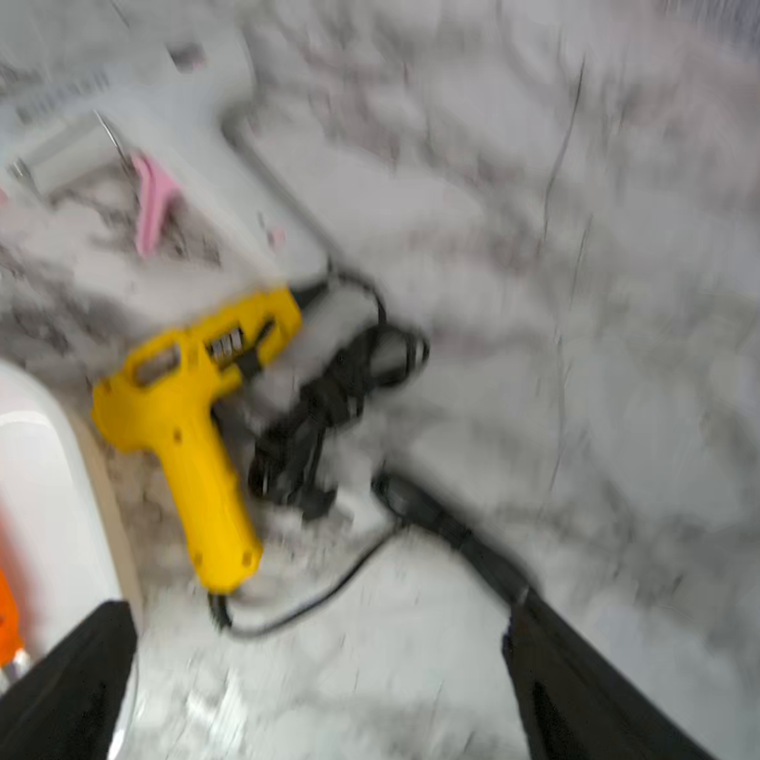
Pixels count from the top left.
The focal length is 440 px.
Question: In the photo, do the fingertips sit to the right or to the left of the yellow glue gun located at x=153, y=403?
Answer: Right.

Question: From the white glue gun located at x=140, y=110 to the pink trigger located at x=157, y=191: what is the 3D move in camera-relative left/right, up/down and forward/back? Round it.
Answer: 1 cm right, 4 cm down, 1 cm forward.

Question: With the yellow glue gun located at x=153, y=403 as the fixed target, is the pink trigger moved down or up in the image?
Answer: Down.

